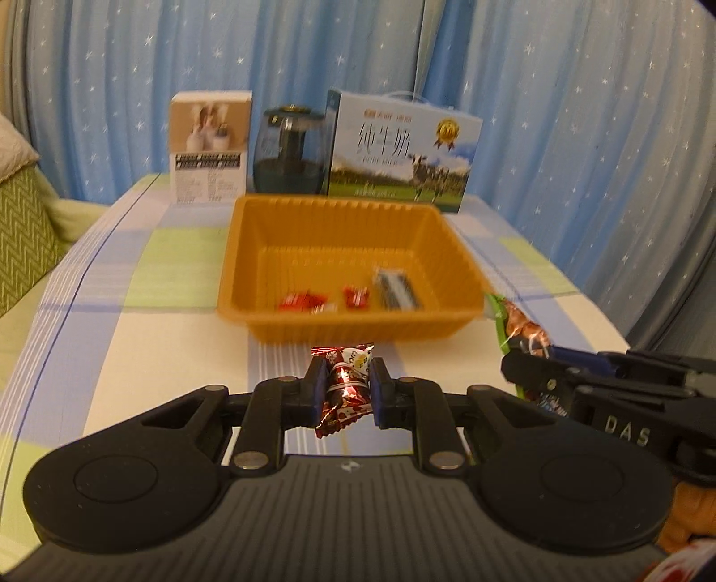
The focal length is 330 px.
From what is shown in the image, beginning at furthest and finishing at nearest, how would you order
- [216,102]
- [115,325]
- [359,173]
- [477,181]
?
1. [477,181]
2. [359,173]
3. [216,102]
4. [115,325]

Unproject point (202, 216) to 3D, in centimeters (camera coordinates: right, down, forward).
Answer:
(-23.4, -10.6, 48.9)

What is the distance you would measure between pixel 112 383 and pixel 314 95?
2.568 ft

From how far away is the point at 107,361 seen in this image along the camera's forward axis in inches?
10.02

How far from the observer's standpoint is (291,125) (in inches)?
19.06

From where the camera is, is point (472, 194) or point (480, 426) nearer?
point (480, 426)

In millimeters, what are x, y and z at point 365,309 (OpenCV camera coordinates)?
(18, 29, 375)

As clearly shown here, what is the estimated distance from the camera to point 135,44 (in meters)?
0.603

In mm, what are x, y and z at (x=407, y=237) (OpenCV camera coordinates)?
(83, -64, 466)

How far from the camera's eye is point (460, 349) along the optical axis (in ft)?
1.144

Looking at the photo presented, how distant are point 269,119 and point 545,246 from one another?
83.2 centimetres

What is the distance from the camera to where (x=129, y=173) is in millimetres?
891

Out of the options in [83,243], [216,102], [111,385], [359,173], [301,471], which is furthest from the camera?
[359,173]

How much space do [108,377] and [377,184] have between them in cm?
51.0

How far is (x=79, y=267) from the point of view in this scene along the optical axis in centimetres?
34.2

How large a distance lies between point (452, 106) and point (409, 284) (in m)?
0.557

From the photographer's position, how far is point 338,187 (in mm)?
568

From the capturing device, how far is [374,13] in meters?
0.544

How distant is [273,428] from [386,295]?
1.013 ft

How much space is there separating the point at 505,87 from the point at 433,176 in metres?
0.365

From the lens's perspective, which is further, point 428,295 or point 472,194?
point 472,194

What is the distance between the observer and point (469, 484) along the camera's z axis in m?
0.052
